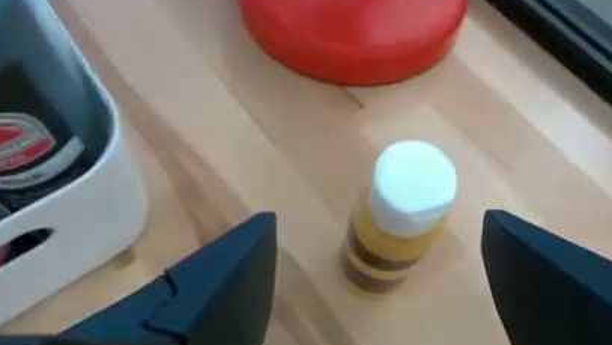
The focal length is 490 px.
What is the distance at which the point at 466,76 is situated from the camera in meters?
0.30

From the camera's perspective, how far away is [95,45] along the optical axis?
29.9 cm

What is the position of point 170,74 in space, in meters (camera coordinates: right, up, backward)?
(-0.078, 0.058, -0.291)

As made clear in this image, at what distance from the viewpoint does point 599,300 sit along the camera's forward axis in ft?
0.22

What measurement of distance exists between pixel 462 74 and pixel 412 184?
170mm

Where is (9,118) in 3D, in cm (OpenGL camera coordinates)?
(-8.8, 1.6, -15.2)

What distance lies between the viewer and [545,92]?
291 millimetres

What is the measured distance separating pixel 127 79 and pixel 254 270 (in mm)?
234

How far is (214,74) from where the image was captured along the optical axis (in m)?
0.29

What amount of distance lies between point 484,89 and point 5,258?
0.842ft

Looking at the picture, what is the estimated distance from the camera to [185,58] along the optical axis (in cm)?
29.6

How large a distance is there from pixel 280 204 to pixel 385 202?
110 mm

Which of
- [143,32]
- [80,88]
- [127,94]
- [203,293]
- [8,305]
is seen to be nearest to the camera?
[203,293]

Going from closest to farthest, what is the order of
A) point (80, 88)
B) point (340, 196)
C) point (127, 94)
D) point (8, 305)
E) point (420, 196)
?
point (420, 196), point (80, 88), point (8, 305), point (340, 196), point (127, 94)

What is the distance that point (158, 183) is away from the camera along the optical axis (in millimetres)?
260

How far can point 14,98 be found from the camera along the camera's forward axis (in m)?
0.15

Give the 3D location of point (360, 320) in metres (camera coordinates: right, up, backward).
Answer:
(0.026, -0.068, -0.230)

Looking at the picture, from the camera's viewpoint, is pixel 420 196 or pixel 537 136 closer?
pixel 420 196

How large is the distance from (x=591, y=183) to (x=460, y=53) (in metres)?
0.11

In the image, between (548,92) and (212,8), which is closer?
(548,92)

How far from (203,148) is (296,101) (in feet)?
0.19

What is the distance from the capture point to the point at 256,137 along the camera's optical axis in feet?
0.89

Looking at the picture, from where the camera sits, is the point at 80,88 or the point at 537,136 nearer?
the point at 80,88
